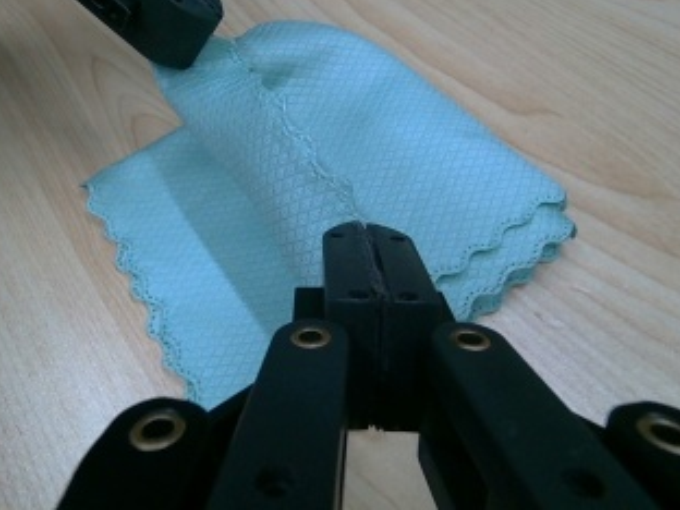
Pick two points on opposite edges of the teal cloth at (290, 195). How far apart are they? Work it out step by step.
Real size ~ 13.7 cm
Endpoints: (119, 254), (486, 129)
Size in pixels = sqrt((486 - 119)**2 + (254 - 129)**2) = 388 px
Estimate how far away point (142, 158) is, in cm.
18.0
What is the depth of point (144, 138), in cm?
18.9
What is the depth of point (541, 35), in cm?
20.8
